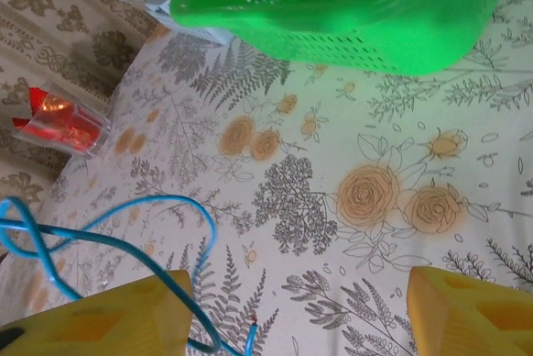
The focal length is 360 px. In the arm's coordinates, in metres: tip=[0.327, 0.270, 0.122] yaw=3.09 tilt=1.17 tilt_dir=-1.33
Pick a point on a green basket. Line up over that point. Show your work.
Green basket: pixel (424, 12)
Where the gripper would land: (428, 338)
Gap right in the image ≈ 0.051 m
Gap up in the image ≈ 0.124 m
Image right, in the arm's axes = (cos(yaw), sin(yaw)) = (cos(3.09), sin(3.09)) = (-0.999, 0.052)
Image up, in the arm's axes = (-sin(yaw), cos(yaw)) = (-0.052, -0.999)
Move = gap right · image right + gap up · image up = 0.051 · (-0.999, 0.052) + 0.124 · (-0.052, -0.999) = (-0.057, -0.121) m
Target = tip + move = (0.327, 0.270) + (-0.057, -0.121) = (0.270, 0.149) m
Distance to move = √((-0.057)² + (-0.121)²) = 0.134 m
Lined up before moving (within 0.02 m)? 0.134 ≥ 0.02, so no
